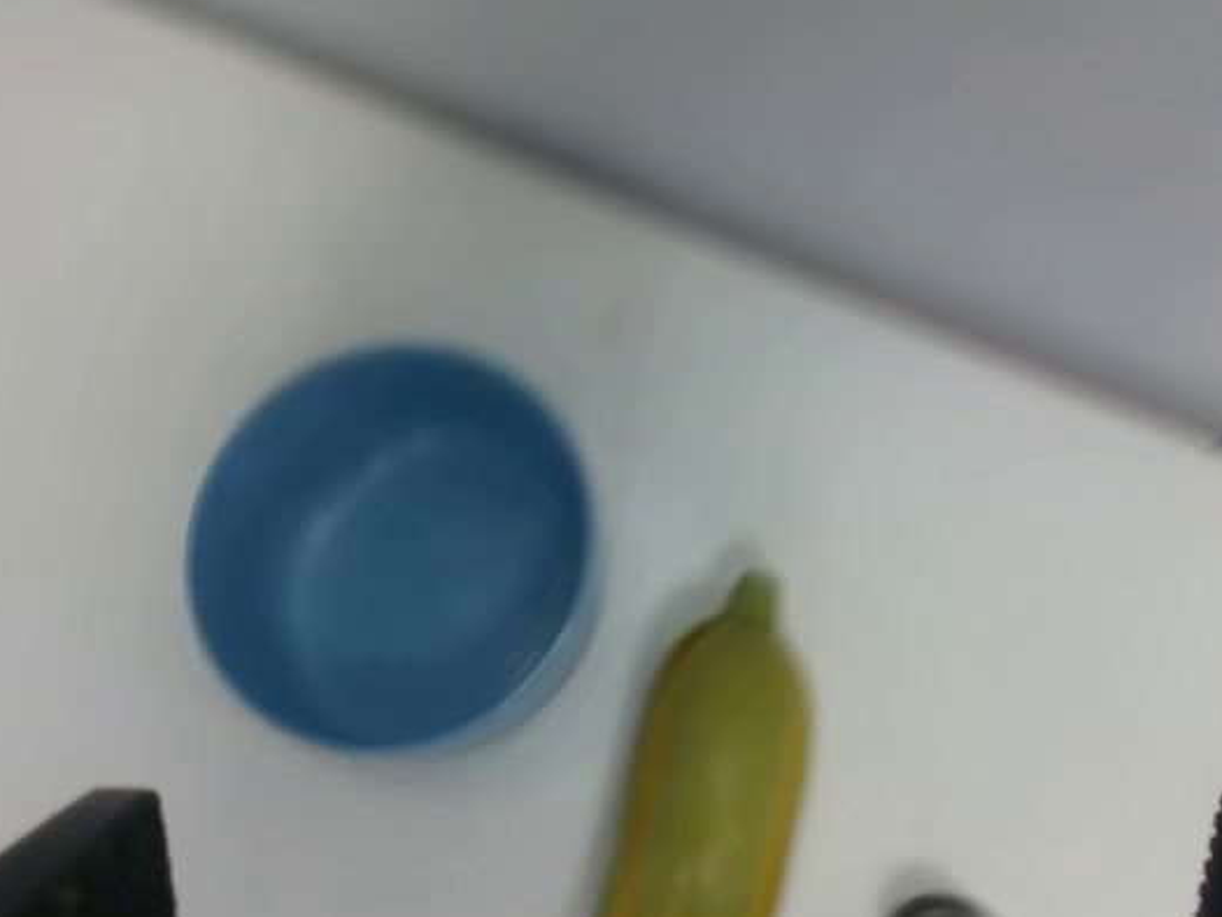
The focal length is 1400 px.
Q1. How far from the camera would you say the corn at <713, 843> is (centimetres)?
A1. Somewhere near 38.2 centimetres.

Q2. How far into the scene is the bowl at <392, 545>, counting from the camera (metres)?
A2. The depth is 0.448 metres.

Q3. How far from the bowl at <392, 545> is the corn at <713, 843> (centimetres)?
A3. I'd say 14.4 centimetres.

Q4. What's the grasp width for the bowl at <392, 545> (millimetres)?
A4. Probably around 119 millimetres.

